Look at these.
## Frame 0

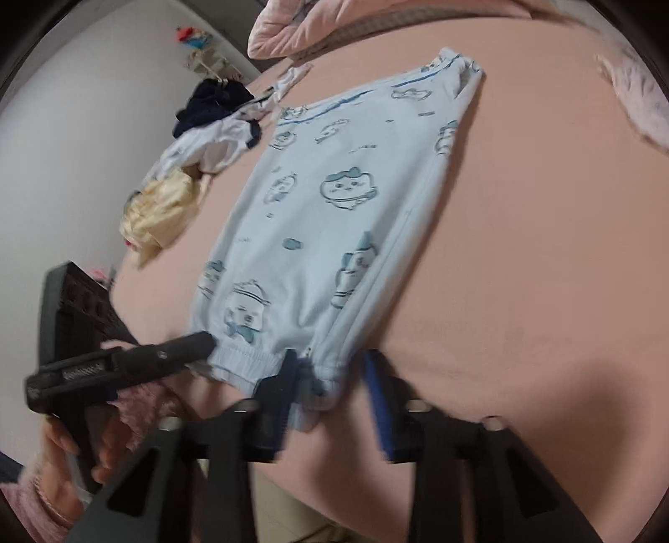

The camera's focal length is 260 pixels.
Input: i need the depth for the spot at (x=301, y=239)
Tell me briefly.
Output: The spot at (x=301, y=239) sits about 165 millimetres away.
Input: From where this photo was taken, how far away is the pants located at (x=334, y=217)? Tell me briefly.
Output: Looks like 156 millimetres.
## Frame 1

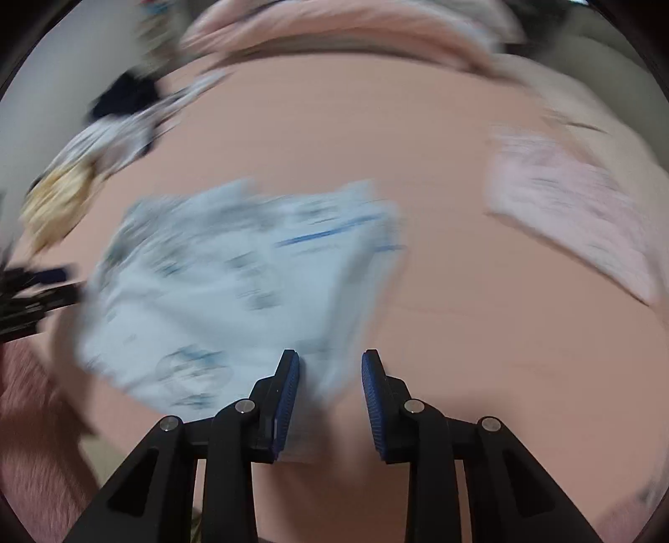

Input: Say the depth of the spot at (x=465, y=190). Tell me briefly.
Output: Estimated at 198 millimetres.
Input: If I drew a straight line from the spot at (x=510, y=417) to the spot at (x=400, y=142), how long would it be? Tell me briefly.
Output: roughly 264 millimetres
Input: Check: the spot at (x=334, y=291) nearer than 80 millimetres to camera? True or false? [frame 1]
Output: false
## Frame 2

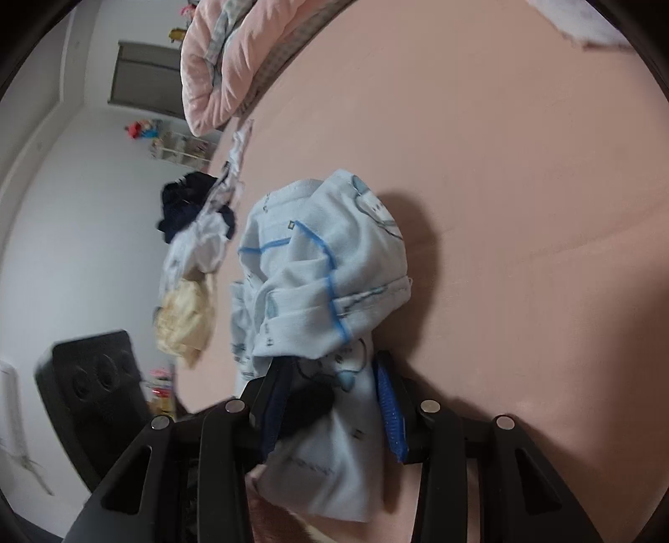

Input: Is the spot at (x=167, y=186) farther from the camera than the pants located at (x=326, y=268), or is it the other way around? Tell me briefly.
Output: I'd go with the spot at (x=167, y=186).
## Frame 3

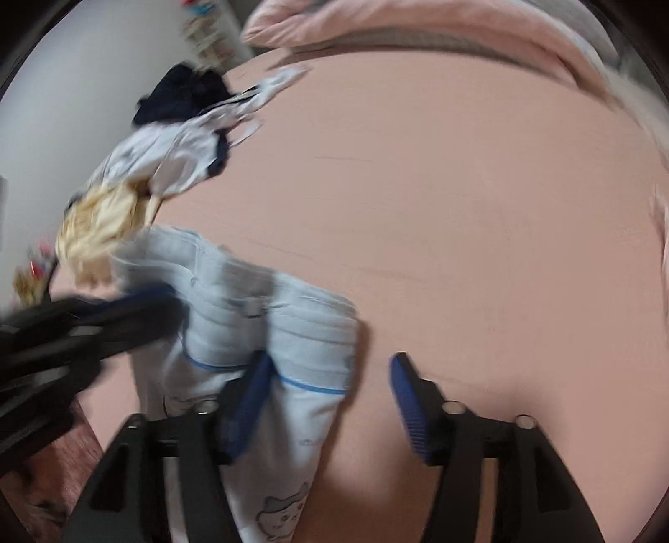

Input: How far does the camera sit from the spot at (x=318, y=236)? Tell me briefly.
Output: Estimated at 163 millimetres.
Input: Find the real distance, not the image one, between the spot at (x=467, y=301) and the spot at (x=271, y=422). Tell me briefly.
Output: Close to 108 millimetres.
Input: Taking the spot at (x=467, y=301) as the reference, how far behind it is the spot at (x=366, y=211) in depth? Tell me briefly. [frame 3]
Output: Depth difference is 44 millimetres.
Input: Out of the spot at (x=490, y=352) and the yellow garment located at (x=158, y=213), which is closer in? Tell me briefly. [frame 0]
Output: Should be the spot at (x=490, y=352).
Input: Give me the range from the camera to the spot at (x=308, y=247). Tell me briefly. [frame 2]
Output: It's roughly 100 millimetres from the lens.
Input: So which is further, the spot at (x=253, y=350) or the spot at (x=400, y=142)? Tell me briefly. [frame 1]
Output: My answer is the spot at (x=400, y=142).
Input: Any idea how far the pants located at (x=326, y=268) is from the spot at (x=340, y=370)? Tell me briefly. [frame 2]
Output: Roughly 43 millimetres in a straight line.
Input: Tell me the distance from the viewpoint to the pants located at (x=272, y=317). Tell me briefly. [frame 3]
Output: The camera is 101 millimetres from the pants located at (x=272, y=317).
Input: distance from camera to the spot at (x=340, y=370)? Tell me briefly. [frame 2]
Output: I'd estimate 105 millimetres.
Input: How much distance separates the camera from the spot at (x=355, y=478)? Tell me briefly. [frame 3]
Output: That's 95 millimetres.
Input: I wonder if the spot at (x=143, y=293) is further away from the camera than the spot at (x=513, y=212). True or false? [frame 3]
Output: false
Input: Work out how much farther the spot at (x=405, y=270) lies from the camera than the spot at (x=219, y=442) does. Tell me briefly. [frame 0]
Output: 63 millimetres behind.
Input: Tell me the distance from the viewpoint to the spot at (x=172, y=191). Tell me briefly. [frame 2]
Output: Estimated at 444 millimetres.
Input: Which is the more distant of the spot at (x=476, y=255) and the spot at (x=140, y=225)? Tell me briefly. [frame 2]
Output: My answer is the spot at (x=140, y=225).
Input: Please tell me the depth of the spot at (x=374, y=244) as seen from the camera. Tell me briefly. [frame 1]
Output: I'd estimate 172 millimetres.
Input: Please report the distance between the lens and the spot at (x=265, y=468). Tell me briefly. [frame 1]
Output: 118 millimetres or so.
